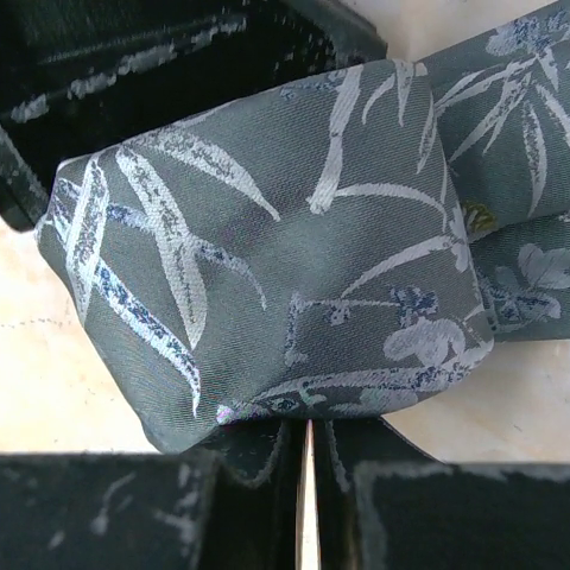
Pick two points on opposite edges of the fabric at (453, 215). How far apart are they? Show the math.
True span ≈ 5.5 cm
Edges: (420, 61), (484, 355)
Span in pixels = √((484 - 420)² + (355 - 61)²) = 301 px
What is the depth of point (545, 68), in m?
0.11
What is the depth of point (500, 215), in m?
0.11
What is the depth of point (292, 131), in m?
0.08
